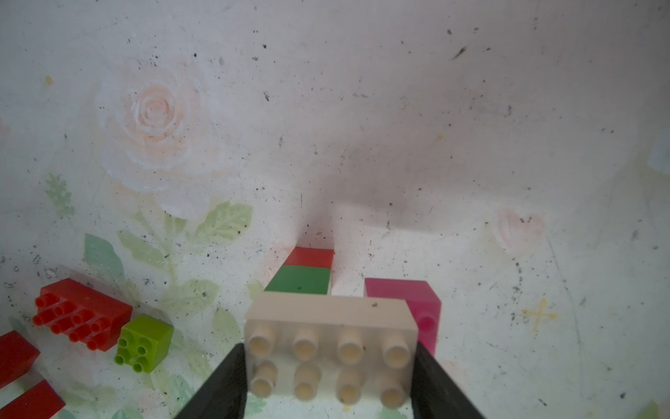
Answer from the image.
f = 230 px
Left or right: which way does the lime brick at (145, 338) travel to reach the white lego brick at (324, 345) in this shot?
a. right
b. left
a. right

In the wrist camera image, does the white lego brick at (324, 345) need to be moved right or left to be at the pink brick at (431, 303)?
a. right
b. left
a. right

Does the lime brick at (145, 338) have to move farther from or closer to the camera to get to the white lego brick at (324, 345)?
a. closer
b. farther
a. closer

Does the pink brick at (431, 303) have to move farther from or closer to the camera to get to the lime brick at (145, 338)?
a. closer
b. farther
b. farther

